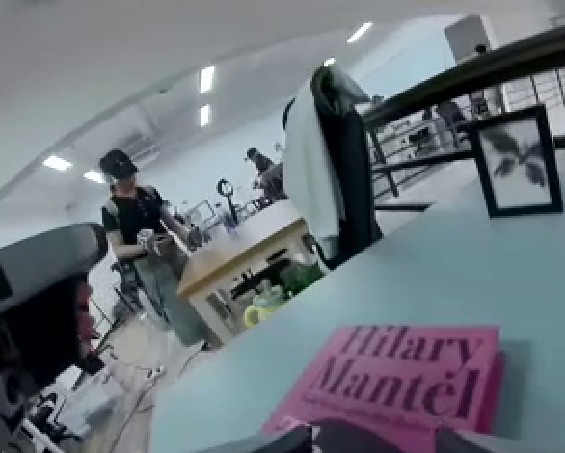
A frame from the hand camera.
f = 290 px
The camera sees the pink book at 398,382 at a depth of 16.8 cm.
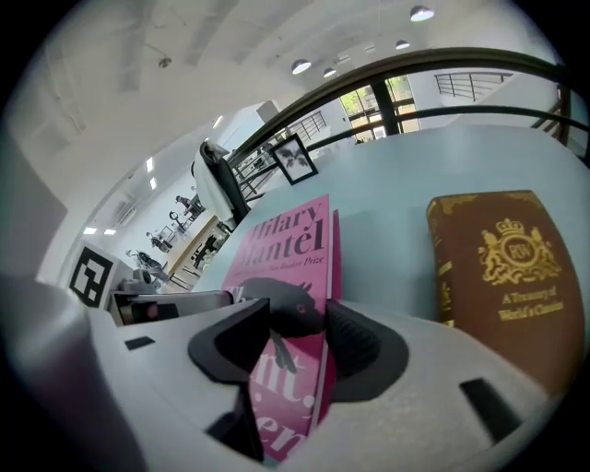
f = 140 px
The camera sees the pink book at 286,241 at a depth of 15.0 cm.
